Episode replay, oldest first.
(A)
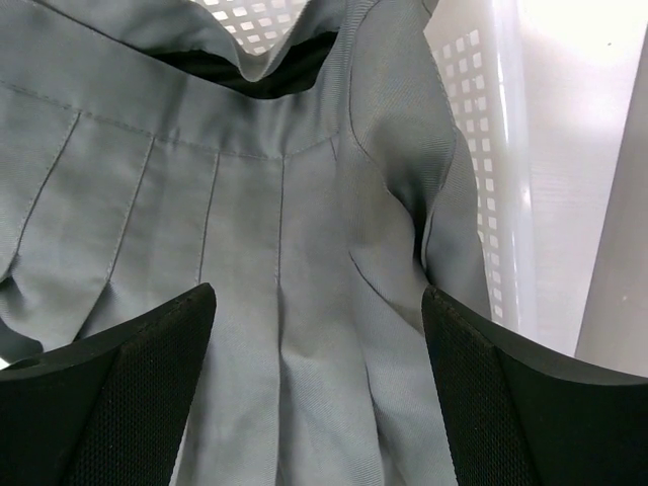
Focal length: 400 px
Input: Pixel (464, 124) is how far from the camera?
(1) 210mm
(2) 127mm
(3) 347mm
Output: (1) 210mm
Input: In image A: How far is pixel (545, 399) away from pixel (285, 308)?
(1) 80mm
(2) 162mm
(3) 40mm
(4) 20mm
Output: (2) 162mm
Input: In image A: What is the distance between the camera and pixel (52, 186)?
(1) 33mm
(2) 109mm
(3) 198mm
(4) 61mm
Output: (3) 198mm
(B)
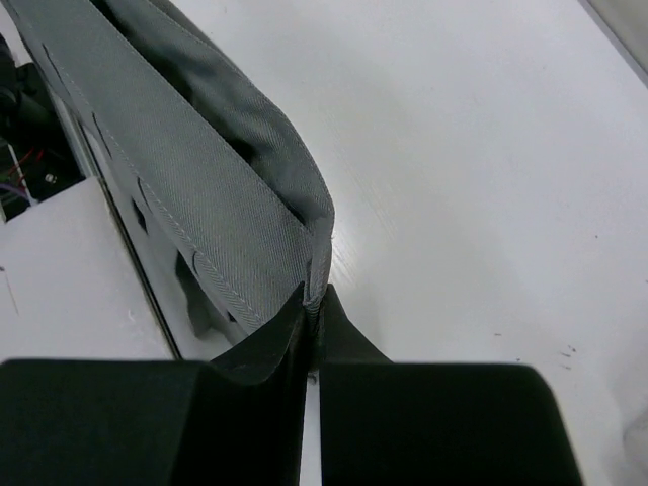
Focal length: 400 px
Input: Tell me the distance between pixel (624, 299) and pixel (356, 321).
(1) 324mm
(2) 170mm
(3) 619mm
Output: (1) 324mm
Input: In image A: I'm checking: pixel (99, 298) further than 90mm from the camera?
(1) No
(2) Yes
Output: (2) Yes
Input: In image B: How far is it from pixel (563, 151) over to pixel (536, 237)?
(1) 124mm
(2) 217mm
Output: (1) 124mm
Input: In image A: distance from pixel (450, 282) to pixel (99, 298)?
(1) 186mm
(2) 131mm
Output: (1) 186mm
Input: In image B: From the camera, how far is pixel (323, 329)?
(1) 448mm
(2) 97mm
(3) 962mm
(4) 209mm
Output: (2) 97mm
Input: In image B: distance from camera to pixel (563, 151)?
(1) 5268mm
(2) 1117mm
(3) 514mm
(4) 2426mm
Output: (3) 514mm
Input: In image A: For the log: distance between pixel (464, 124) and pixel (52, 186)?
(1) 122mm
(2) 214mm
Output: (2) 214mm
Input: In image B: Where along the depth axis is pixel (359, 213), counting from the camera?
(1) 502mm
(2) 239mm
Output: (1) 502mm
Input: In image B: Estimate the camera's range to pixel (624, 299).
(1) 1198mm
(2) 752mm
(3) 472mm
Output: (3) 472mm
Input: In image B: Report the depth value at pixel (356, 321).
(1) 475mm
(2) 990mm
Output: (1) 475mm
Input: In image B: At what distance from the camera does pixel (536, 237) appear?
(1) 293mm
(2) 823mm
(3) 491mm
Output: (3) 491mm
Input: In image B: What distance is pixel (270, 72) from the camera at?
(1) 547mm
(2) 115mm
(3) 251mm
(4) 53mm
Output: (1) 547mm
